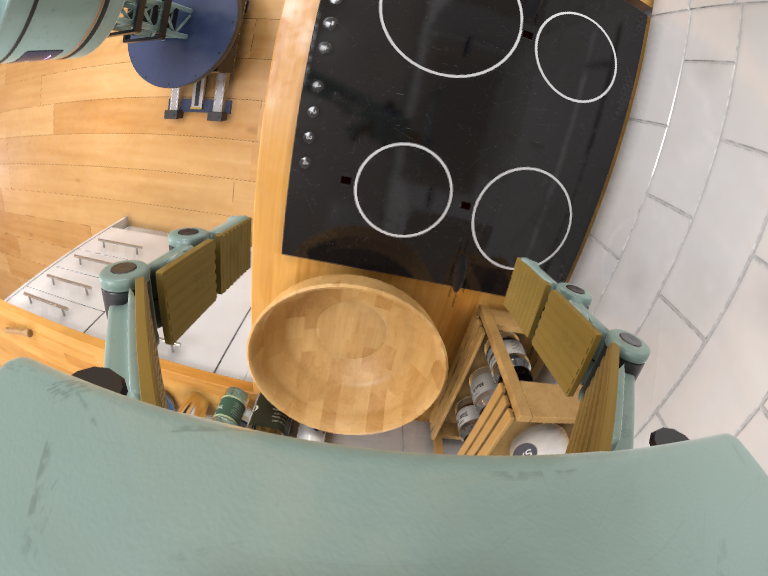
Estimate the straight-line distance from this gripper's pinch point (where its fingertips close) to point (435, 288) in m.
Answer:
0.434

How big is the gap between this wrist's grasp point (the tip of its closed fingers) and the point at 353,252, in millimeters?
391

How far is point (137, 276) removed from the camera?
0.338 ft

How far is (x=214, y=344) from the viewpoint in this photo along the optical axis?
904mm

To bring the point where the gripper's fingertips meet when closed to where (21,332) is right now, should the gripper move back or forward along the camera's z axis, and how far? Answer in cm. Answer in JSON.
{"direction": "forward", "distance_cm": 50.2}

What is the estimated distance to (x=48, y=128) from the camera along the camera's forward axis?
1192 millimetres

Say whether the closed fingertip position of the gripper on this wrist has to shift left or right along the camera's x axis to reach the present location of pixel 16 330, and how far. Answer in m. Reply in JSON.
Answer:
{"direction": "left", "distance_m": 1.221}

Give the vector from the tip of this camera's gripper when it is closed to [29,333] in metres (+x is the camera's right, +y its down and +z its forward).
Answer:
(-1.124, 0.158, 0.506)

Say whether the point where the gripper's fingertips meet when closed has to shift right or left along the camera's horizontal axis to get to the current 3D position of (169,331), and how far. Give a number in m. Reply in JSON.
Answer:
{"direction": "left", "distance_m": 0.083}

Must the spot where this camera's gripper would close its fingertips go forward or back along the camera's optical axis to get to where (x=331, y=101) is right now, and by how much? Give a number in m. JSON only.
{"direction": "forward", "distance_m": 0.265}

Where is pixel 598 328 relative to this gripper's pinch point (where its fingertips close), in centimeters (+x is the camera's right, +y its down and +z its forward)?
(9.2, 3.1, -6.9)

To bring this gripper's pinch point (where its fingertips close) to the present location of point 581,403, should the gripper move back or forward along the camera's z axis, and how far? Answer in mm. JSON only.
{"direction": "back", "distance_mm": 78}

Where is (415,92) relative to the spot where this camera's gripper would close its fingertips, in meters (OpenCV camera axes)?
(0.046, -0.271, 0.257)

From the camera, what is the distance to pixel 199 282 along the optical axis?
14.0 cm

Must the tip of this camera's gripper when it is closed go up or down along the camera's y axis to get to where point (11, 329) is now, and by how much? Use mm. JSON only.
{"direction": "down", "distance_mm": 154}

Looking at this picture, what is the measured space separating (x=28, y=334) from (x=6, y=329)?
18.3 centimetres

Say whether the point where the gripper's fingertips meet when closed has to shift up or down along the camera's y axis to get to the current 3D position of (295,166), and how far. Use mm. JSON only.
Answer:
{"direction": "up", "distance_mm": 175}

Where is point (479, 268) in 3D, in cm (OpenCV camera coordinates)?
(16.6, -3.4, 59.6)
